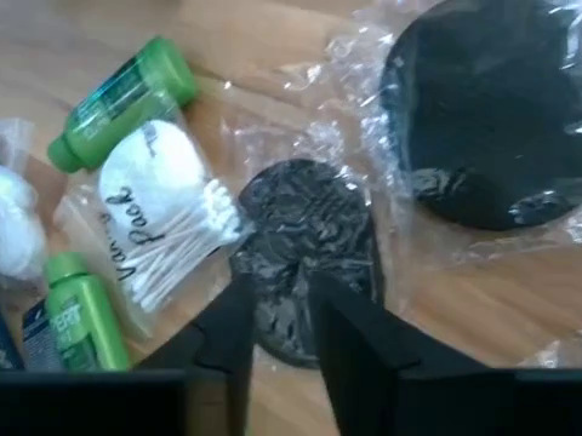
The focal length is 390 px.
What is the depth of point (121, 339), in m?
0.221
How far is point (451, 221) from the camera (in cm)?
15.6
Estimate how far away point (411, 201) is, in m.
0.165
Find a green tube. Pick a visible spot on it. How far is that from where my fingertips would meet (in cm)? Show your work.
Where the fingertips would meet: pixel (288, 285), depth ≈ 10.9 cm
Green tube: pixel (123, 99), depth ≈ 20.6 cm
Forward = object depth − fingertip depth = 20.6 − 10.9 = 9.7 cm
Right of the fingertips ≈ -7.7 cm
Down from the fingertips ≈ -8.1 cm
Straight-line distance = √(forward² + right² + down²) = √(9.7² + (-7.7)² + (-8.1)²) = 14.8 cm
